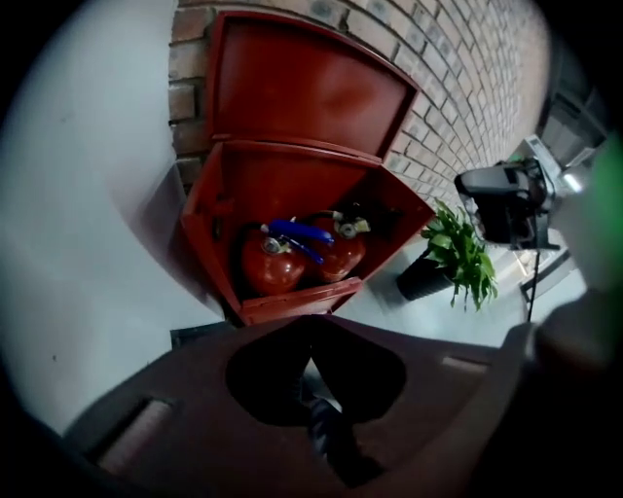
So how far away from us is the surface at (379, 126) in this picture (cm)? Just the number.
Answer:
24.3
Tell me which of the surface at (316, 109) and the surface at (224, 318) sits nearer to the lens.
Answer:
surface at (316, 109)
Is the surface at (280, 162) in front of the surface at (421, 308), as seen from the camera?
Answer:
yes
